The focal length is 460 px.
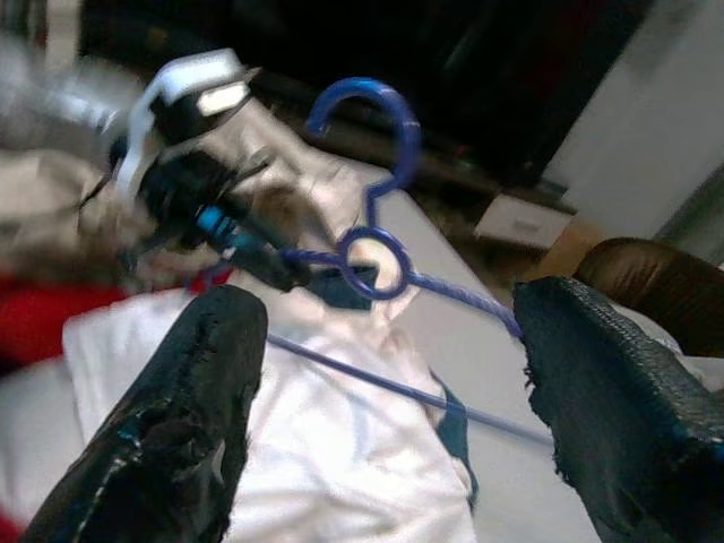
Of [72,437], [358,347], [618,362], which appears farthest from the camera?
[358,347]

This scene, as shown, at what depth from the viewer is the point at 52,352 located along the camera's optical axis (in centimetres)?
33.3

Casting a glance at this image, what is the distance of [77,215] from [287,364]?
21.6 cm

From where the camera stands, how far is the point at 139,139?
281 mm

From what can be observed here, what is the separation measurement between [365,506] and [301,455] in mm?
53

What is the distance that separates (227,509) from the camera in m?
0.074

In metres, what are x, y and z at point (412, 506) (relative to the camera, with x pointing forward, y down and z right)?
(0.321, 0.167, 0.035)

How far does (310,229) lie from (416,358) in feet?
0.556

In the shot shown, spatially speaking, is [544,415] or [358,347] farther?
[358,347]

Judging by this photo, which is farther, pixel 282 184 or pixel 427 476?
pixel 282 184

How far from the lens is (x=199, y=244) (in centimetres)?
32.4

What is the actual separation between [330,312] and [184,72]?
9.08 inches

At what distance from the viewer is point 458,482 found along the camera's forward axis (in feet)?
1.190

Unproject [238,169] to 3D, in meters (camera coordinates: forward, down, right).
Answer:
(0.313, -0.067, -0.085)

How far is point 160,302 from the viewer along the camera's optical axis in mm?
331

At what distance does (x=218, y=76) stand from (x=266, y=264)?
0.120 m

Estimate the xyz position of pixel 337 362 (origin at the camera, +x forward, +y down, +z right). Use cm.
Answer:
(35.4, 7.3, -1.9)

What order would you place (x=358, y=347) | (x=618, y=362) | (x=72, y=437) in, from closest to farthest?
(x=618, y=362), (x=72, y=437), (x=358, y=347)

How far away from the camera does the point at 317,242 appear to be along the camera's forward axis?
1.584 ft

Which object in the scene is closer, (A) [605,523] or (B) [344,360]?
(A) [605,523]

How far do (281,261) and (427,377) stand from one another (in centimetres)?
18.9

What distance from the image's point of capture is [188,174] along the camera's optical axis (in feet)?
0.958

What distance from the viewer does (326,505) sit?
0.930ft
